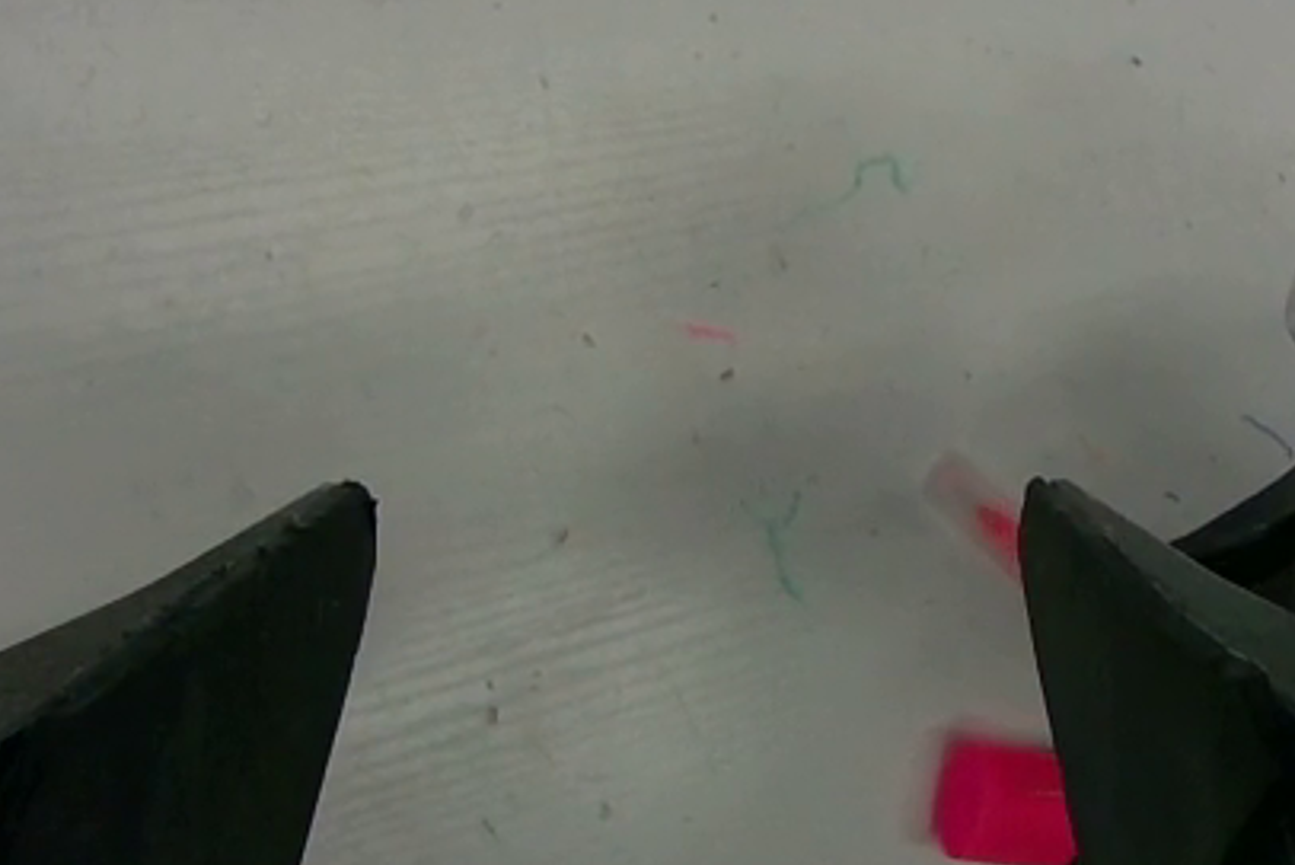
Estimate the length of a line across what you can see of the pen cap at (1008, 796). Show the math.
True size ≈ 2.6 cm
Endpoints: (1000, 862), (1016, 745)
Apparent size = √((1016 - 1000)² + (862 - 745)²) = 118 px
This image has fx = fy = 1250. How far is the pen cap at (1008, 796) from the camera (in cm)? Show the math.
Depth = focal length · true size / apparent size = 1250 · 2.6 / 118 = 27.5 cm
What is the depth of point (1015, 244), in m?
0.319
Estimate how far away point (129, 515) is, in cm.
21.2
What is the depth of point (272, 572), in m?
0.115
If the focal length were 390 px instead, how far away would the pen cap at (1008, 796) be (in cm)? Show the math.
Depth = focal length · true size / apparent size = 390 · 2.6 / 118 = 8.6 cm
